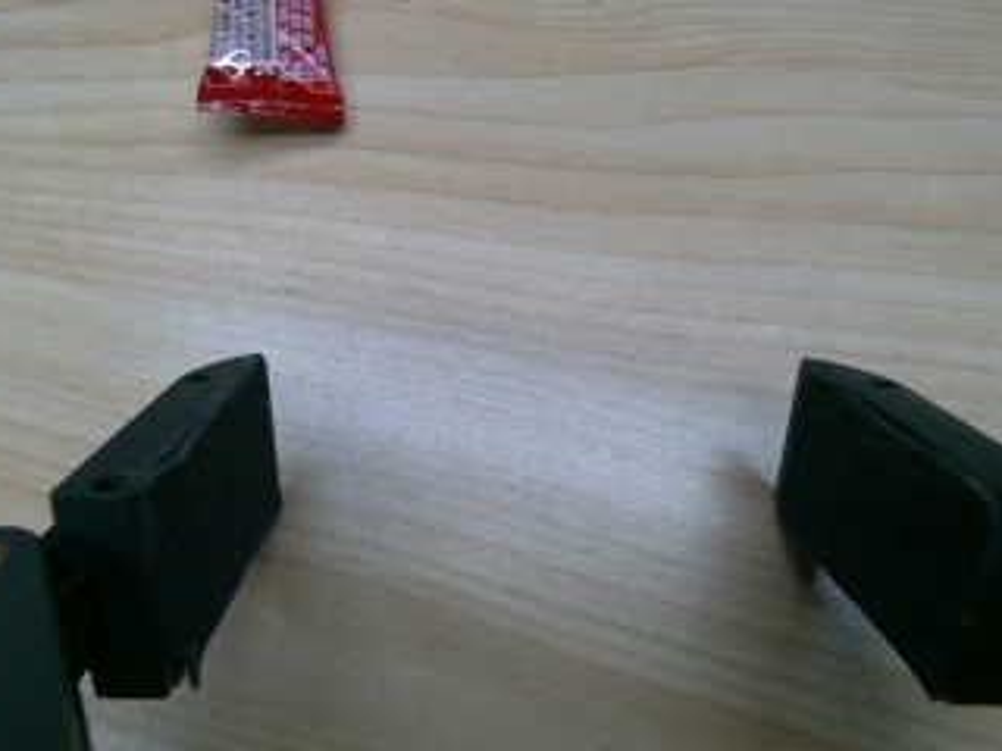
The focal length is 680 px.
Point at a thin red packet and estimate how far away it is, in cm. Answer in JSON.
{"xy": [267, 79], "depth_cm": 13.1}
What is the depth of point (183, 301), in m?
0.119
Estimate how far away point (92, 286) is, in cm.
12.0
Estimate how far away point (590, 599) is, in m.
0.096
